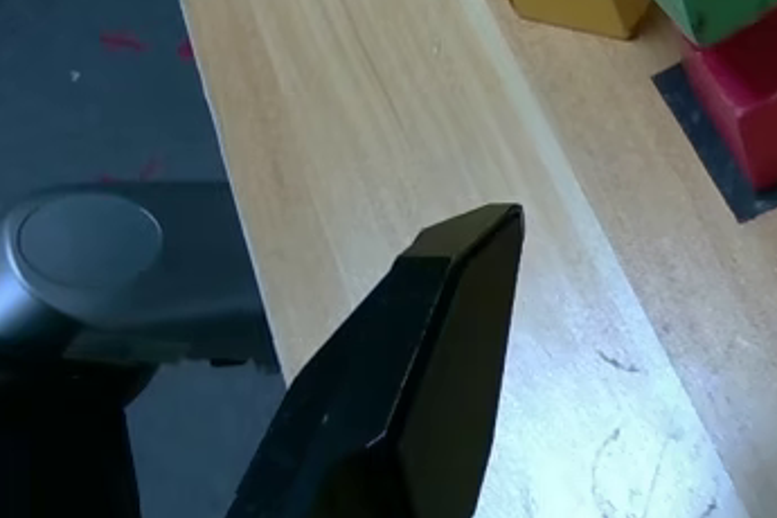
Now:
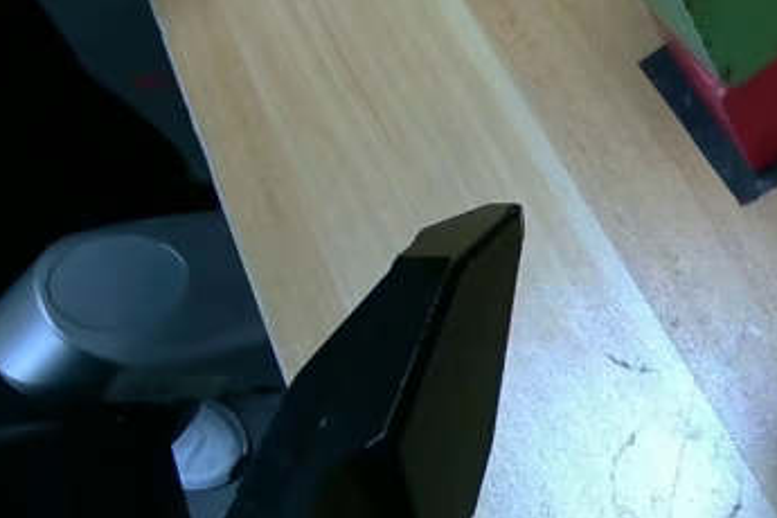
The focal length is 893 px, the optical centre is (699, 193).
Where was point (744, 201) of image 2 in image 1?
[742, 219]
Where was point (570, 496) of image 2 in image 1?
[550, 483]
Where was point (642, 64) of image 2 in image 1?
[655, 78]
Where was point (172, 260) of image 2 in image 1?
[145, 221]
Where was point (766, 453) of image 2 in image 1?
[744, 458]
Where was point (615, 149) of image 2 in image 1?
[622, 157]
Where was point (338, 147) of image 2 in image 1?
[349, 127]
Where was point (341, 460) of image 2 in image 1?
on the gripper
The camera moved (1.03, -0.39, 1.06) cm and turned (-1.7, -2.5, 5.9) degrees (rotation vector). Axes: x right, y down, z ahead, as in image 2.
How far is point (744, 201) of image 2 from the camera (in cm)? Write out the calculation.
Same point in image 1: (742, 219)
Lens distortion: small
Without the rotation = (742, 219) rotated by (1.7, 2.5, -5.9) degrees = (782, 186)
Parallax in x = 782 - 744 = 38 px
Pixels from centre = 782 - 699 = 83 px
Depth = (focal length · move right - pixels from centre · move ahead) / parallax = (893 · 1.03 - 83 · 1.06) / 38 = (919.79 - 87.98) / 38 = 831.81 / 38 = 21.9 cm
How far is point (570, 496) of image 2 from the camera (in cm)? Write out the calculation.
Same point in image 1: (550, 483)
Lens distortion: small
Without the rotation = (550, 483) rotated by (1.7, 2.5, -5.9) degrees = (620, 464)
Parallax in x = 620 - 570 = 50 px
Pixels from centre = 620 - 699 = -79 px
Depth = (focal length · move right - pixels from centre · move ahead) / parallax = (893 · 1.03 - (-79) · 1.06) / 50 = (919.79 - (-83.74)) / 50 = 1003.53 / 50 = 20.1 cm
